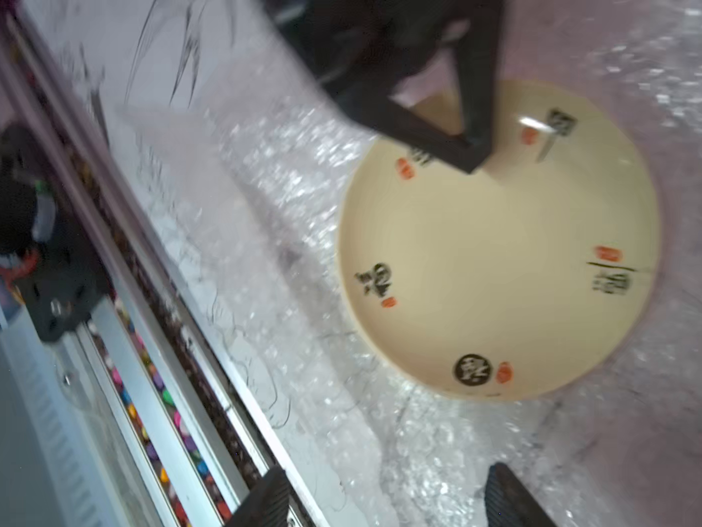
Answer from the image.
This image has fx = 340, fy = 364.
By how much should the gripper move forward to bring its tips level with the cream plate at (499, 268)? 4.2 in
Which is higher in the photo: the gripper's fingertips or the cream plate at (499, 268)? the cream plate at (499, 268)
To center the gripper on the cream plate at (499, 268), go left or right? right
